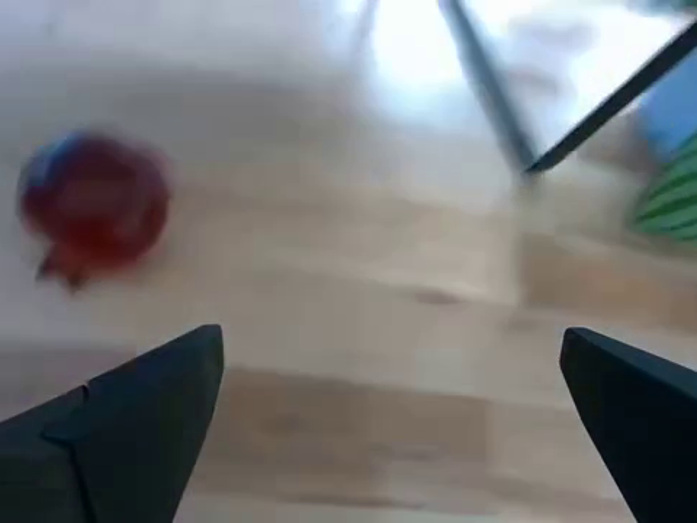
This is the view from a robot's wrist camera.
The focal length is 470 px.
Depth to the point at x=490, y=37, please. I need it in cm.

The depth is 28.2 cm.

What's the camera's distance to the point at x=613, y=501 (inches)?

That's 7.7 in.

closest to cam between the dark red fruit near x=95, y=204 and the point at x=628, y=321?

the dark red fruit near x=95, y=204

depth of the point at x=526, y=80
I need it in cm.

27.6 cm.

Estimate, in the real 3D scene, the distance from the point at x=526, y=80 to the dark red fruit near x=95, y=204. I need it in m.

That's roughly 0.241 m.

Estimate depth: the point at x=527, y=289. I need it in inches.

Approximately 8.8 in.

